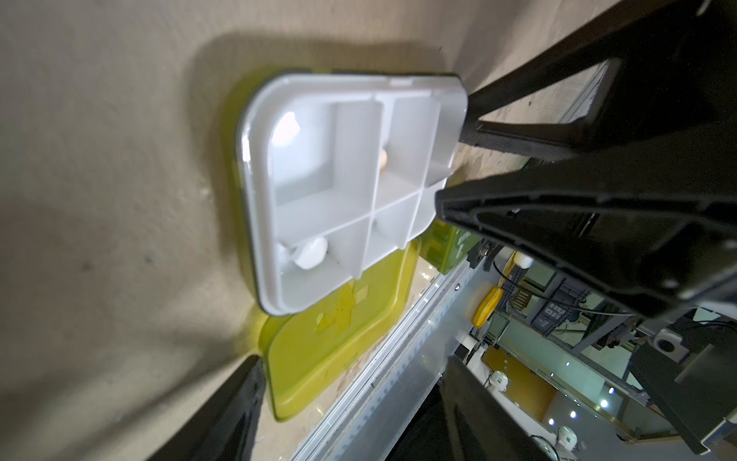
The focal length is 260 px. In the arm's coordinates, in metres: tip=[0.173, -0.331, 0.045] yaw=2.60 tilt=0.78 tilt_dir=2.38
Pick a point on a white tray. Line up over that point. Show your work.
White tray: pixel (318, 189)
Spot straight below the gripper: (310, 317)
Gap right in the image ≈ 0.009 m
Gap up in the image ≈ 0.057 m
Image right, in the arm's axes = (cos(yaw), sin(yaw)) = (cos(2.60), sin(2.60)) = (-0.857, 0.516)
Image up, in the arm's axes = (-sin(yaw), cos(yaw)) = (-0.516, -0.857)
Move = gap right * image right + gap up * image up = 0.009 * (-0.857, 0.516) + 0.057 * (-0.516, -0.857) = (-0.037, -0.044) m
Target = tip + move = (0.173, -0.331) + (-0.037, -0.044) = (0.136, -0.375) m
Distance to move = sqrt((-0.037)^2 + (-0.044)^2) = 0.057 m
Lined up already (within 0.02 m)? 0.057 >= 0.02, so no
